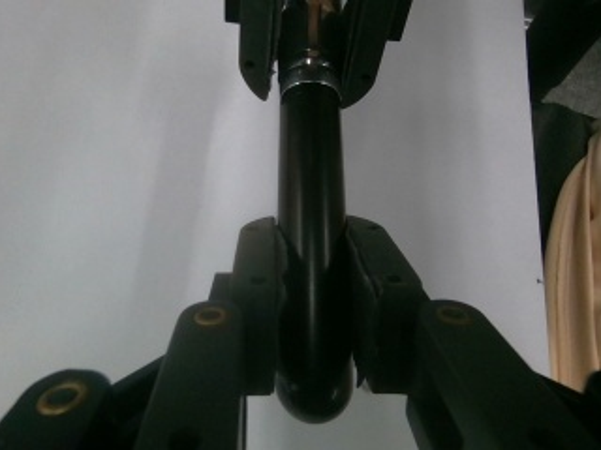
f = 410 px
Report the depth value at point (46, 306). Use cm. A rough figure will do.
14 centimetres
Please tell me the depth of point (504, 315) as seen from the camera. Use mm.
178 millimetres
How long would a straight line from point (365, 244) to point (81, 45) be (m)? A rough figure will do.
0.17 metres
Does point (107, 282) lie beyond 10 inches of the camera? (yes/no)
No
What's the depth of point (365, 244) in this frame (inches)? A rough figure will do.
4 inches
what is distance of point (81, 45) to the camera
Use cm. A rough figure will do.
18 centimetres
